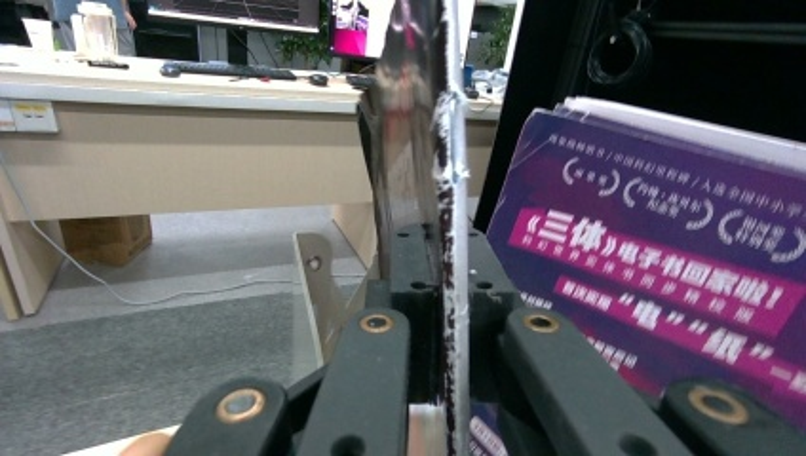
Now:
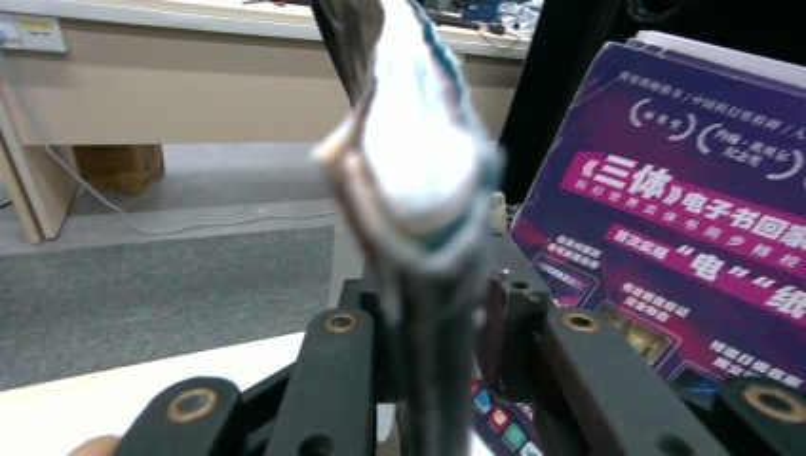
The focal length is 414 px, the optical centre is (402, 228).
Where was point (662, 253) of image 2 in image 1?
[606, 304]
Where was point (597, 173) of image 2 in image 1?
[541, 229]
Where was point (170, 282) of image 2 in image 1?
[152, 354]
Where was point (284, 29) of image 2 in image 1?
[268, 102]
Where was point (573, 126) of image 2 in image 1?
[514, 185]
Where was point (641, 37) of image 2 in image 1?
[567, 103]
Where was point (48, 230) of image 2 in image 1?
[27, 306]
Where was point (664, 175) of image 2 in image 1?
[599, 228]
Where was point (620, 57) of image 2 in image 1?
[546, 123]
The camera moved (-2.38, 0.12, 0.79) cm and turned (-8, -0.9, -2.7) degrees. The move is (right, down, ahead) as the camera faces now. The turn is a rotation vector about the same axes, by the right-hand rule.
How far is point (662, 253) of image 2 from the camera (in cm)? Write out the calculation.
Same point in image 1: (606, 304)
Lens distortion: small
Without the rotation = (606, 304) rotated by (8, 0.9, 2.7) degrees = (608, 255)
Parallax in x = 608 - 662 = -54 px
Pixels from centre = 608 - 402 = 206 px
Depth = (focal length * move right - pixels from centre * move ahead) / parallax = (414 * (-2.38) - 206 * 0.79) / (-54) = (-985.32 - 162.74) / (-54) = -1148.06 / (-54) = 21.3 cm
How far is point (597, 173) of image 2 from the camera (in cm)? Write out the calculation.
Same point in image 1: (541, 229)
Lens distortion: small
Without the rotation = (541, 229) rotated by (8, 0.9, 2.7) degrees = (551, 178)
Parallax in x = 551 - 597 = -46 px
Pixels from centre = 551 - 402 = 149 px
Depth = (focal length * move right - pixels from centre * move ahead) / parallax = (414 * (-2.38) - 149 * 0.79) / (-46) = (-985.32 - 117.71) / (-46) = -1103.03 / (-46) = 24.0 cm
